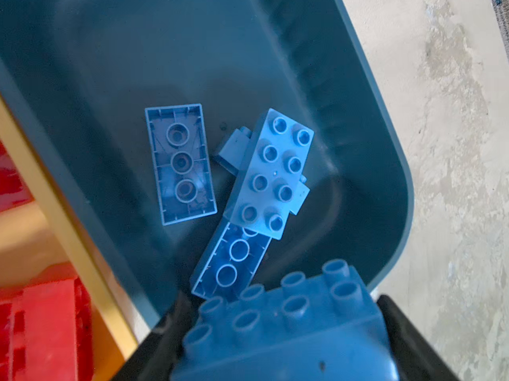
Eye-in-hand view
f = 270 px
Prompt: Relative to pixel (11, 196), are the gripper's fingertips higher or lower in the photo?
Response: lower

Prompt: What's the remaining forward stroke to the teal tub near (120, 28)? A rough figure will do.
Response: 115 millimeters

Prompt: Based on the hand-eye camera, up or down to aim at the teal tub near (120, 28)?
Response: up

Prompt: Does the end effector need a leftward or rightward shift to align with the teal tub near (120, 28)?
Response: left

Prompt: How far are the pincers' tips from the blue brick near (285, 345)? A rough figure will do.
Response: 20 millimeters

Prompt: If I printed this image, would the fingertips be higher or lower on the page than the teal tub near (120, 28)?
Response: lower

